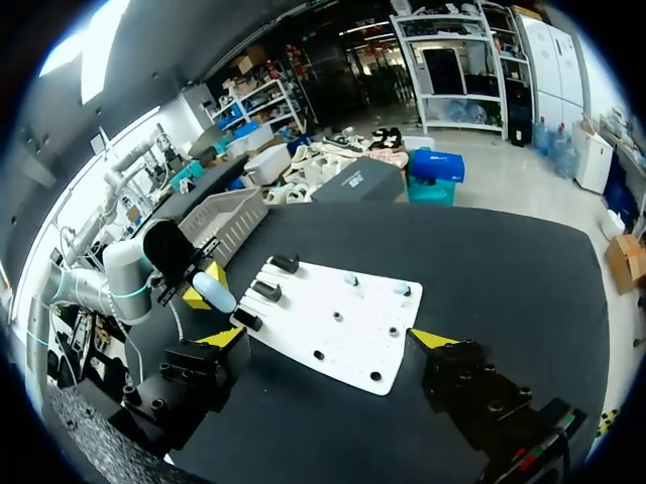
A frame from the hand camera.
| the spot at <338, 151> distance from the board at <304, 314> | 102.1 cm |
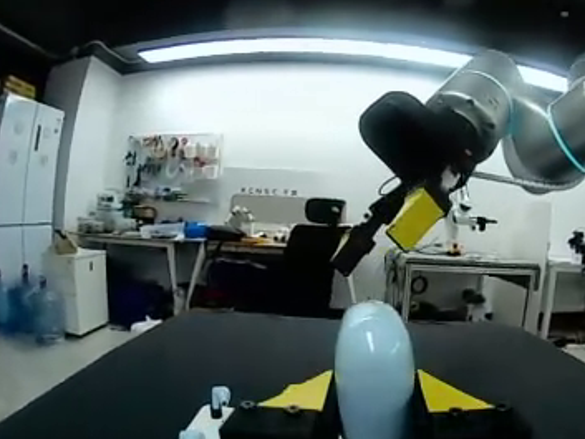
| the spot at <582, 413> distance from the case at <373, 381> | 35.3 cm |
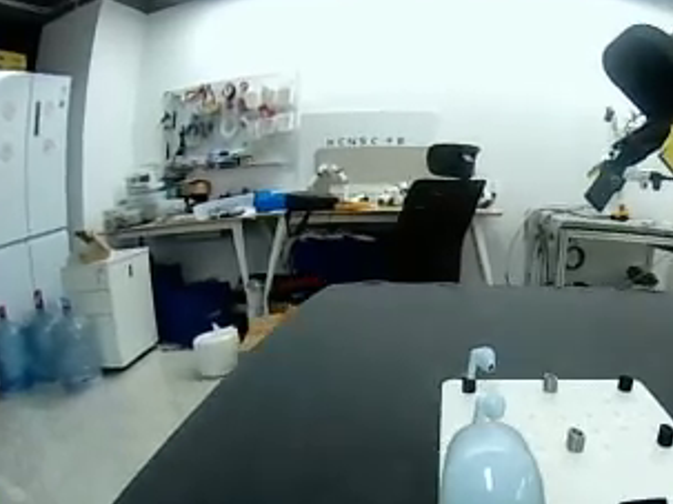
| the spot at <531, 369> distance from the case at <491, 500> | 31.7 cm |
